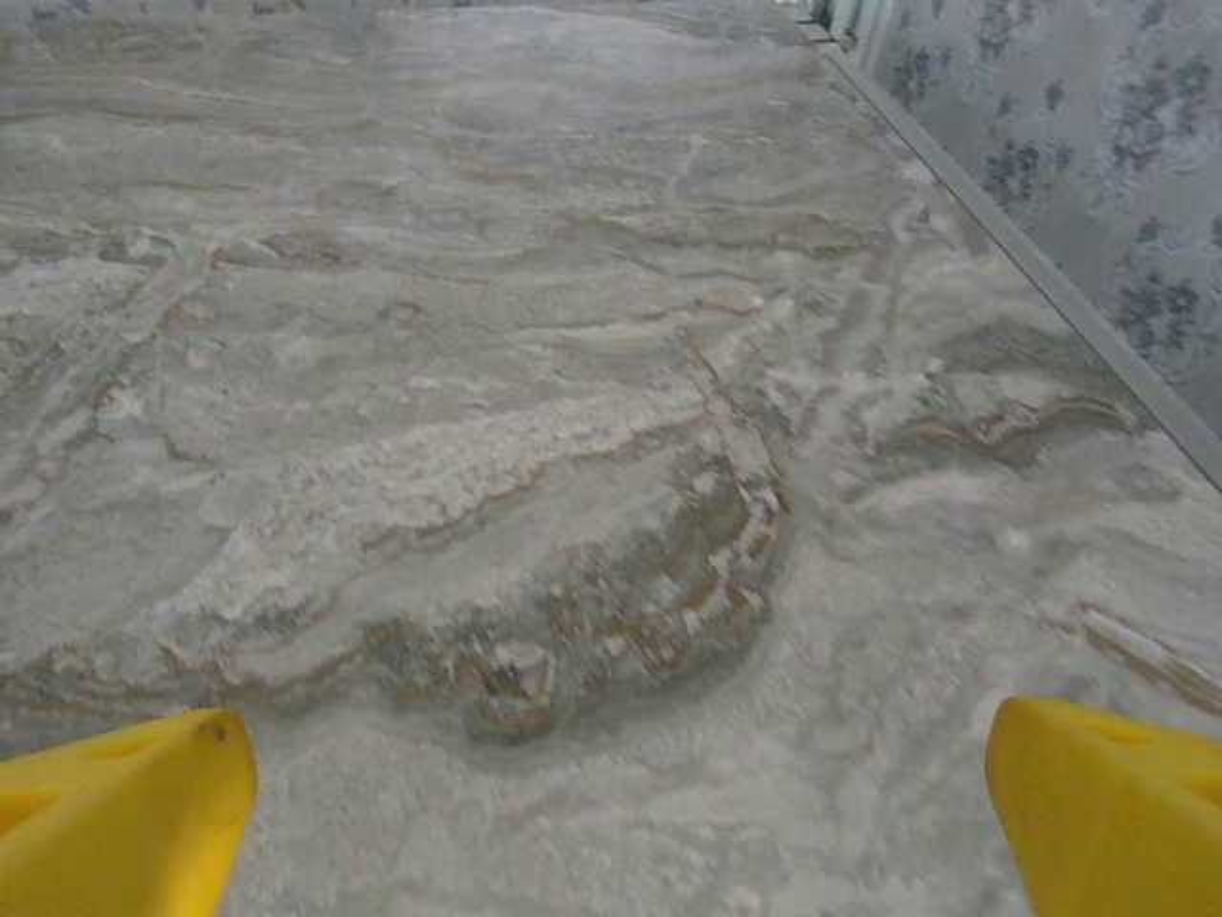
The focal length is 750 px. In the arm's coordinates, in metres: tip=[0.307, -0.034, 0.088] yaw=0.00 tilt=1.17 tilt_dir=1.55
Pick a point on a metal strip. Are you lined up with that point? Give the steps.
Metal strip: pixel (1180, 421)
Where the gripper would land if lowered straight down: (608, 881)
Gap right in the image ≈ 0.186 m
Gap up in the image ≈ 0.130 m
Image right, in the arm's axes = (cos(yaw), sin(yaw)) = (cos(0.00), sin(0.00)) = (1.000, 0.000)
Image up, in the arm's axes = (-sin(yaw), cos(yaw)) = (0.000, 1.000)
Move = gap right × image right + gap up × image up = 0.186 × (1.000, 0.000) + 0.130 × (0.000, 1.000) = (0.186, 0.130) m
Target = tip + move = (0.307, -0.034) + (0.186, 0.130) = (0.493, 0.096) m
Distance to move = √(0.186² + 0.130²) = 0.227 m
Lined up (within 0.02 m)? 0.227 ≥ 0.02, so no
